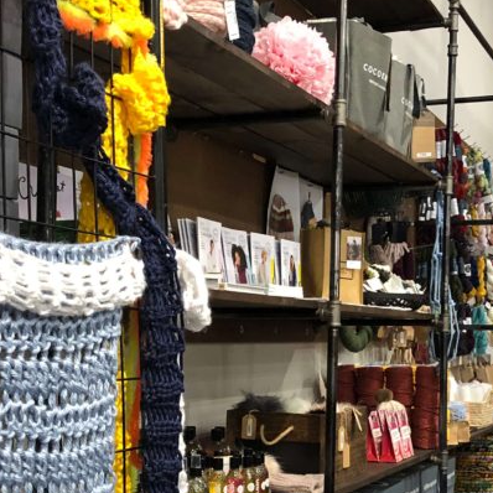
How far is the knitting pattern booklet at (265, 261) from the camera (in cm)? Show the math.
Endpoints: (262, 234), (264, 288)
True span ≈ 16.5 cm
Span in pixels = √((264 - 262)² + (288 - 234)²) = 54 px
Focal length ≈ 930 px
Distance from the camera = focal length · true span / span in pixels = 930 · 16.5 / 54 = 284.2 cm
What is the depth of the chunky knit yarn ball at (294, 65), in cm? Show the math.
Endpoints: (254, 35), (334, 88)
True span ≈ 25.7 cm
Span in pixels = √((334 - 254)² + (88 - 35)²) = 96 px
Distance from the camera = focal length · true span / span in pixels = 930 · 25.7 / 96 = 249.0 cm
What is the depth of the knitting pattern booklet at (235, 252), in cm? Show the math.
Endpoints: (234, 229), (237, 285)
True span ≈ 16.1 cm
Span in pixels = √((237 - 234)² + (285 - 229)²) = 56 px
Distance from the camera = focal length · true span / span in pixels = 930 · 16.1 / 56 = 267.4 cm
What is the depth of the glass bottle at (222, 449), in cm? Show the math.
Endpoints: (220, 425), (221, 471)
True span ≈ 13.5 cm
Span in pixels = √((221 - 220)² + (471 - 425)²) = 46 px
Distance from the camera = focal length · true span / span in pixels = 930 · 13.5 / 46 = 272.9 cm
